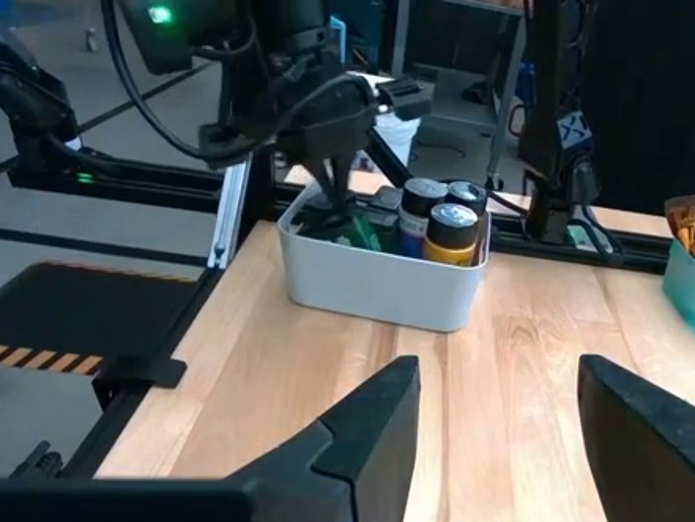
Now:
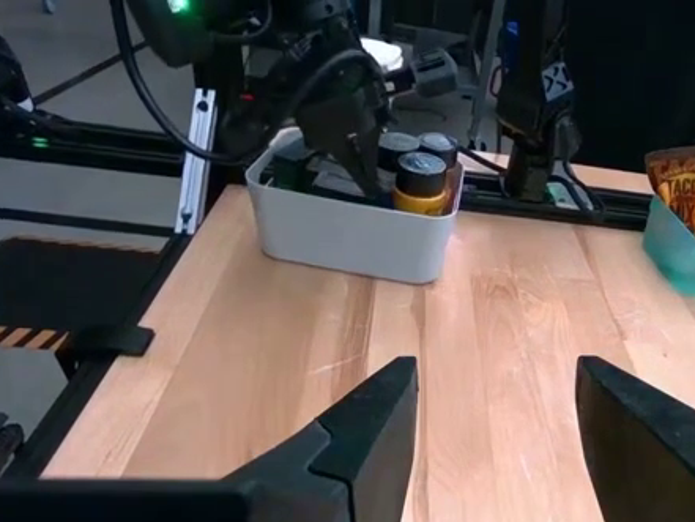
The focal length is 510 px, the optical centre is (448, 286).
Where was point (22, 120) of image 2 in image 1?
[70, 157]
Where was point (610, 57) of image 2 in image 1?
[629, 101]
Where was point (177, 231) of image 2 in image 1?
[210, 265]
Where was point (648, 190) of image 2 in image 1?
[668, 234]
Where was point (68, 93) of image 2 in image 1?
[106, 125]
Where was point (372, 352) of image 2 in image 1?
hidden
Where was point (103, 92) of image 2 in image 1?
[137, 125]
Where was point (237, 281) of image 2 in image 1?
[266, 316]
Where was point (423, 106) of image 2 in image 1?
[443, 143]
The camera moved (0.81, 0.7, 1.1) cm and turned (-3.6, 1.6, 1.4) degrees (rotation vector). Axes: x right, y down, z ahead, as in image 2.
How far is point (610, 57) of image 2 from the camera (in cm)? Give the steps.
Match in image 1: (629, 101)
Lens distortion: small
Without the rotation = (629, 101) rotated by (3.6, -1.6, -1.4) degrees = (612, 61)
Parallax in y = 61 − 57 = 4 px, too small to triangulate
Depth by eye ≈ 128.9 cm
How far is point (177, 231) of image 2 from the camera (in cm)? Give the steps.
Match in image 1: (210, 265)
Lens distortion: small
Without the rotation = (210, 265) rotated by (3.6, -1.6, -1.4) degrees = (191, 238)
Parallax in x = 191 − 177 = 14 px
Pixels from centre = 191 − 448 = -257 px
Depth = (focal length × move right − pixels from centre × move ahead) ÷ parallax = (510 × 0.81 − (-257) × 1.1) ÷ 14 = (413.1 − (-282.7)) ÷ 14 = 695.8 ÷ 14 = 49.7 cm
